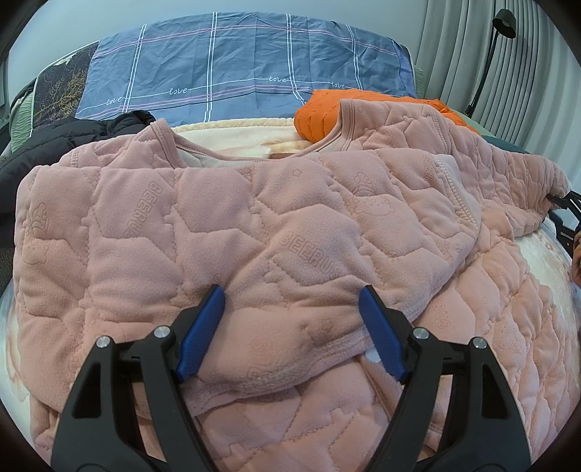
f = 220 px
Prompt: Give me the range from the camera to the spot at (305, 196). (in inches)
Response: 5.6 in

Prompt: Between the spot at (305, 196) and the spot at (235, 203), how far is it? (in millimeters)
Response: 45 mm

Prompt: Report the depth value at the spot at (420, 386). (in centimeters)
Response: 4.6 cm

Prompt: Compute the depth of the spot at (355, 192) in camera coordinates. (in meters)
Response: 0.155 m

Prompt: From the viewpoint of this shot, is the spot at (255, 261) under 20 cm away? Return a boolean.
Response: True

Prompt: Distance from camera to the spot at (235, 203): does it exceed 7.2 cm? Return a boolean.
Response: True

